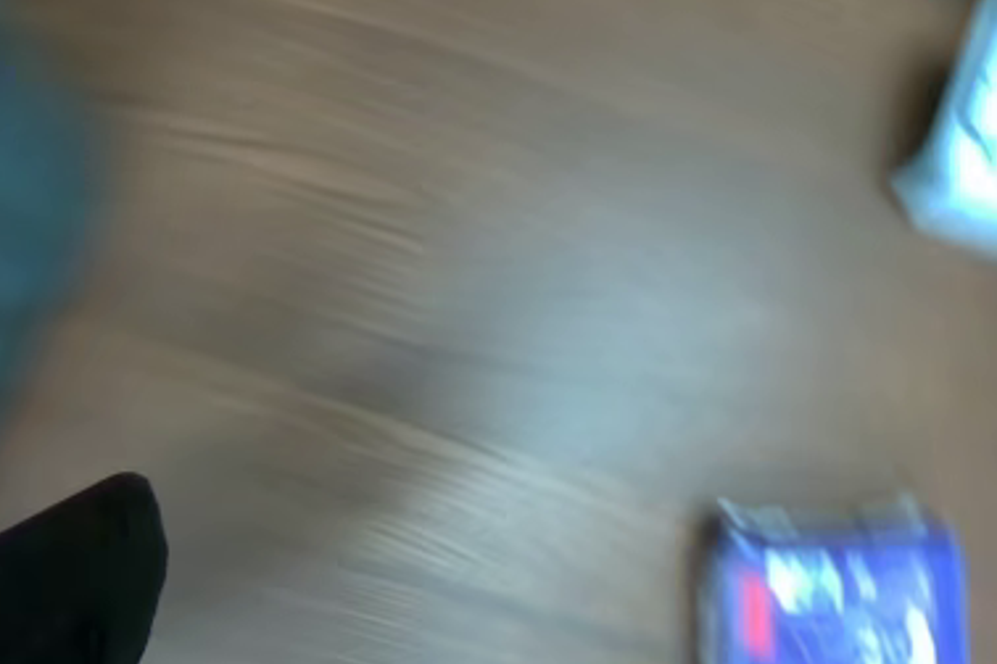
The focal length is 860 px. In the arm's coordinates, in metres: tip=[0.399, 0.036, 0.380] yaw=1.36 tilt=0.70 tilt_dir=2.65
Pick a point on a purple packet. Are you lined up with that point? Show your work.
Purple packet: at (834, 591)
Spot straight below the gripper: (424, 426)
Gap right in the image: about 0.206 m
Gap up in the image: about -0.080 m
Image right, in the arm's axes = (cos(yaw), sin(yaw)) = (cos(1.36), sin(1.36)) = (0.209, 0.978)
Image up, in the arm's axes = (-sin(yaw), cos(yaw)) = (-0.978, 0.209)
Move = gap right * image right + gap up * image up = 0.206 * (0.209, 0.978) + (-0.080) * (-0.978, 0.209) = (0.121, 0.185) m
New position = tip + move = (0.399, 0.036) + (0.121, 0.185) = (0.520, 0.221) m
Length of the move = sqrt(0.121^2 + 0.185^2) = 0.221 m
Lined up (within 0.02 m)? 0.221 >= 0.02, so no
